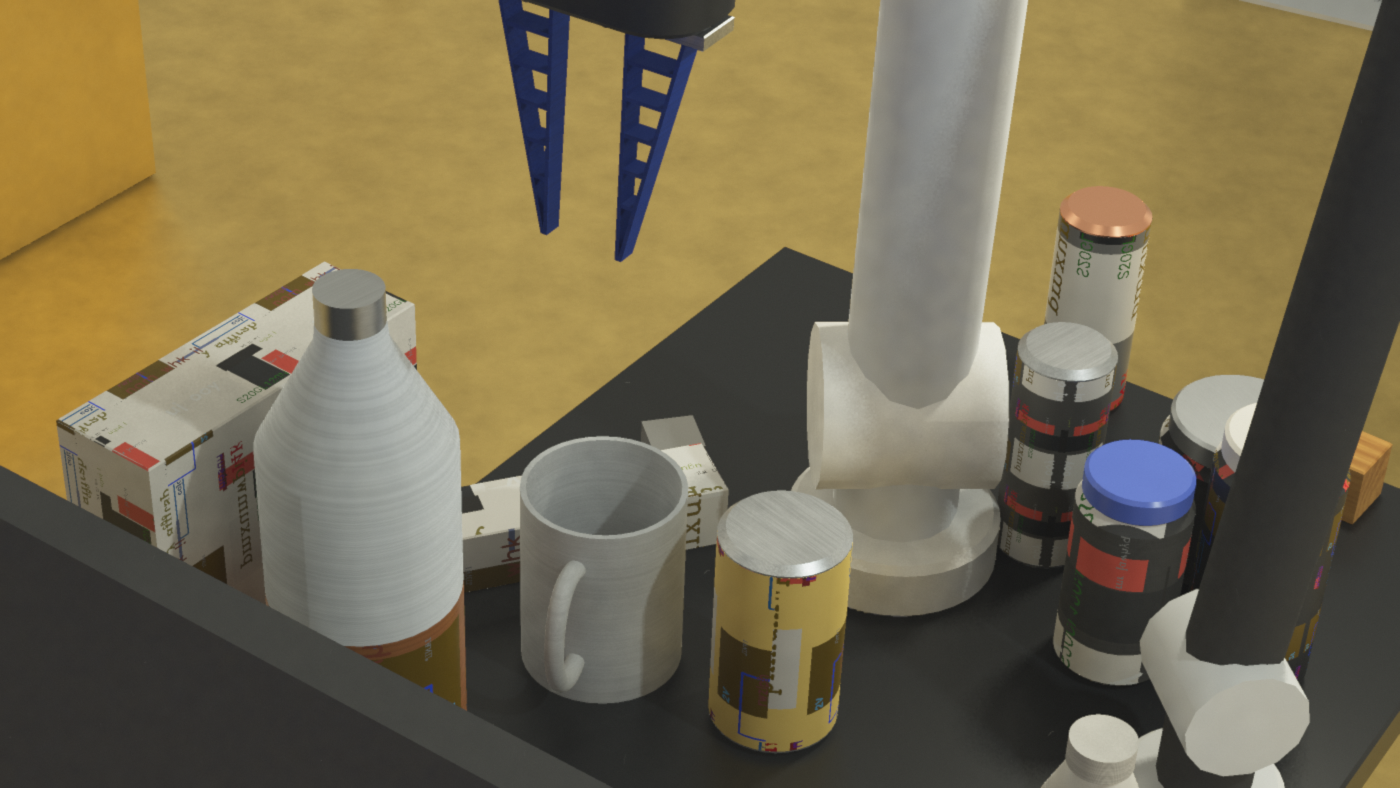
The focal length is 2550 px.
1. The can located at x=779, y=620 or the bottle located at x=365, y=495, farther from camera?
can
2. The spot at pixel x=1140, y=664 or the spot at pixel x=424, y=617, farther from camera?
spot at pixel x=1140, y=664
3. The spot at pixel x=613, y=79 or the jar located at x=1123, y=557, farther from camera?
spot at pixel x=613, y=79
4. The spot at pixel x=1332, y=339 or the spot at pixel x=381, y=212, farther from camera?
spot at pixel x=381, y=212
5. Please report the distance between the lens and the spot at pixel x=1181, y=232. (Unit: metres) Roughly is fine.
2.9
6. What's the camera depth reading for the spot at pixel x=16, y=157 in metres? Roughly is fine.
2.7
